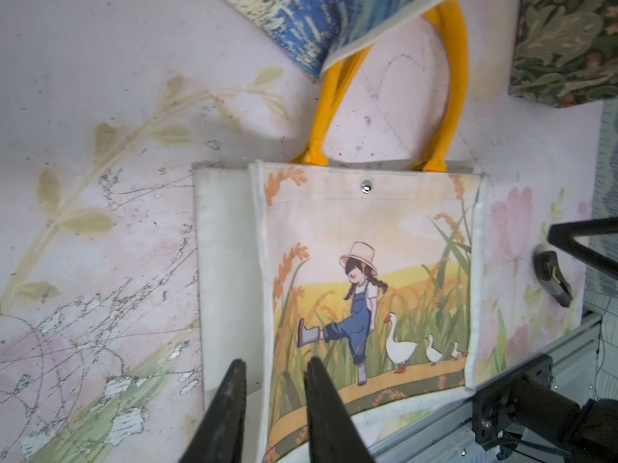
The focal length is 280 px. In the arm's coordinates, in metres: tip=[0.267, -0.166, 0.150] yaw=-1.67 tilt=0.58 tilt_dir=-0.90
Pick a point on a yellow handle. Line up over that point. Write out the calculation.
Yellow handle: at (444, 15)
Where the gripper would land: (202, 274)
Gap right in the image ~ 0.229 m
Gap up in the image ~ 0.217 m
Image right, in the arm's axes = (cos(yaw), sin(yaw)) = (cos(-1.67), sin(-1.67)) = (-0.099, -0.995)
Image up, in the arm's axes = (-sin(yaw), cos(yaw)) = (0.995, -0.099)
Move = gap right * image right + gap up * image up = 0.229 * (-0.099, -0.995) + 0.217 * (0.995, -0.099) = (0.193, -0.249) m
New position = tip + move = (0.267, -0.166) + (0.193, -0.249) = (0.460, -0.415) m
Length of the move = sqrt(0.193**2 + (-0.249)**2) = 0.315 m
Lined up to begin with (within 0.02 m)? 0.315 >= 0.02, so no
